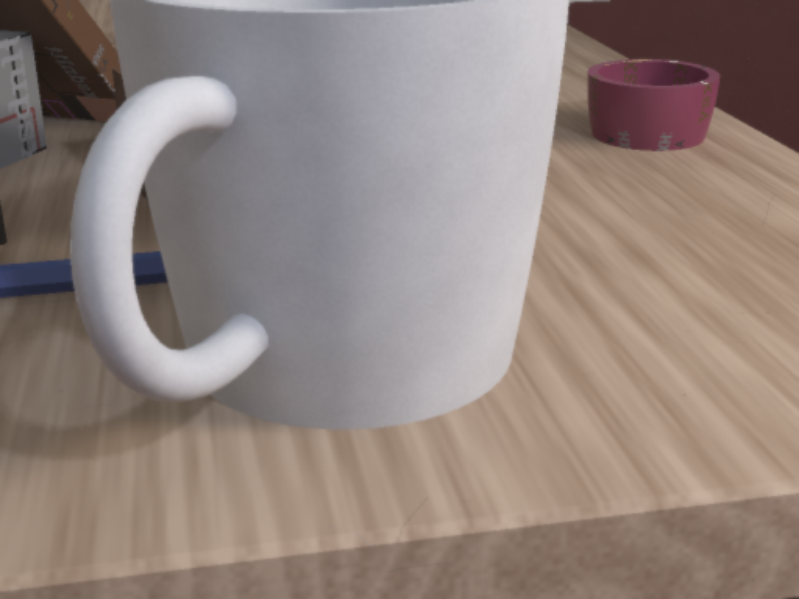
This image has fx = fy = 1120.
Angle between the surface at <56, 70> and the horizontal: 48°
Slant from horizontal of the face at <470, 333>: 82°
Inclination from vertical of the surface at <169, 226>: 7°
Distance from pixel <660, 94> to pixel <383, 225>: 23.3cm
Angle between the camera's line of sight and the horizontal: 24°
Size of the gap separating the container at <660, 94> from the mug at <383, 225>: 14.9cm
